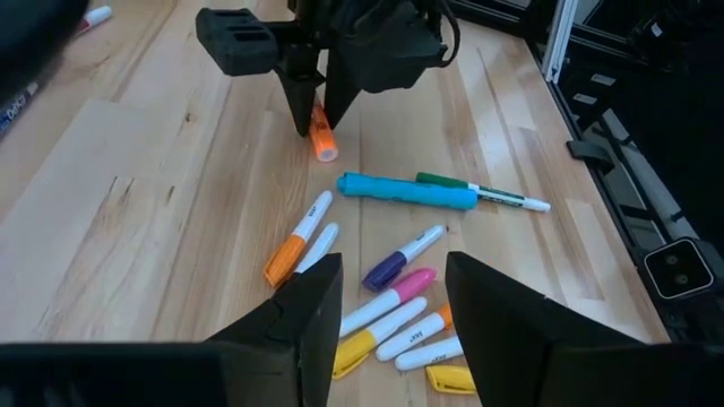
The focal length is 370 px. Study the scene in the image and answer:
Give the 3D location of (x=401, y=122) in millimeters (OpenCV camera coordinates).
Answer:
(37, -86, 373)

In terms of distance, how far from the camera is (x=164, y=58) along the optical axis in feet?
1.082

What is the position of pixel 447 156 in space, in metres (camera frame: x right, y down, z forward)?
(0.082, -0.050, 0.363)

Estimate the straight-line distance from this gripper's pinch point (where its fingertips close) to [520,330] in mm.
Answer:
47

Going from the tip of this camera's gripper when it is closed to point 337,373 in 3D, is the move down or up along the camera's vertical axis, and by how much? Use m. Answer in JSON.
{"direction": "down", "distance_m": 0.079}

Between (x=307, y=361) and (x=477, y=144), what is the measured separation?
36.1 centimetres

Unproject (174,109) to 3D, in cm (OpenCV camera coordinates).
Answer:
(-15.6, -8.0, 29.9)

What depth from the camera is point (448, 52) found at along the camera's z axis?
0.486 m

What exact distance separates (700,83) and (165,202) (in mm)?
2612

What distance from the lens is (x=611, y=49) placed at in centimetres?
61.0

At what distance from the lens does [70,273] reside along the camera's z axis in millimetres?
209

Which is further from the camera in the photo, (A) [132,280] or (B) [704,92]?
(B) [704,92]

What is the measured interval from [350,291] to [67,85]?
0.271m

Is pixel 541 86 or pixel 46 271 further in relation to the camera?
pixel 541 86

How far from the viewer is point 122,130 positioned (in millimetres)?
273

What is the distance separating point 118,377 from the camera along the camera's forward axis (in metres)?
0.036

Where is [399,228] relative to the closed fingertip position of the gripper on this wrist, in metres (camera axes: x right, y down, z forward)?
(0.018, -0.001, 0.185)

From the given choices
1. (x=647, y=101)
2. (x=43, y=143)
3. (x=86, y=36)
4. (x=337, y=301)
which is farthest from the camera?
(x=647, y=101)

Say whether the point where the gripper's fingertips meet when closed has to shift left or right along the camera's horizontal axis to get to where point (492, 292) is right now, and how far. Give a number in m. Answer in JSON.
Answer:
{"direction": "right", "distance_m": 0.017}

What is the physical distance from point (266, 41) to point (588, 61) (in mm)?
594

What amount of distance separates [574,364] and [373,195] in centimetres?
24.7

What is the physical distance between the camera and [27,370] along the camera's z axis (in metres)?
0.036

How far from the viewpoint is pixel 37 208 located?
0.224 meters

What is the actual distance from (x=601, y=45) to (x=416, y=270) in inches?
22.87

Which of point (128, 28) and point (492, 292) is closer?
point (492, 292)

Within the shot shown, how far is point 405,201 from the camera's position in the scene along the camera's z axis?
312mm

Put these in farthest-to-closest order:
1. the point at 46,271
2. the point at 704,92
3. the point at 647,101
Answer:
1. the point at 647,101
2. the point at 704,92
3. the point at 46,271
